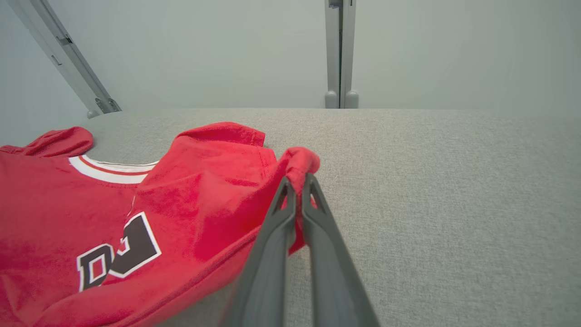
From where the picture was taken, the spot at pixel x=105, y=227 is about 21cm away.
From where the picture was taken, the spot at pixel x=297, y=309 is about 17cm away.
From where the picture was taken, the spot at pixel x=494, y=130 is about 30cm away.
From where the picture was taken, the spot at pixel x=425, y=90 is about 65cm away.
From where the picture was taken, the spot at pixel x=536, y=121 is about 31cm away.
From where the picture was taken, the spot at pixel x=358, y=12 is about 56cm away.
